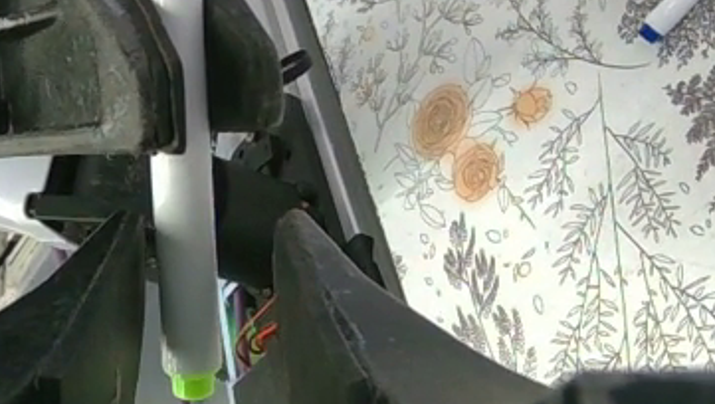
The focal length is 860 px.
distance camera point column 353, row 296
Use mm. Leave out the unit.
103

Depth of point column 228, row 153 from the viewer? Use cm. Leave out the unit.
55.8

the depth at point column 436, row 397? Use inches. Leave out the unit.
2.9

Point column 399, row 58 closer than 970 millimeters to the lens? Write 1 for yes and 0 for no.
1

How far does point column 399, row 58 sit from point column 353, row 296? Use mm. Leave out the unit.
381

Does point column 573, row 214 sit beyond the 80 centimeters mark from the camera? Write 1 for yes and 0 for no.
0

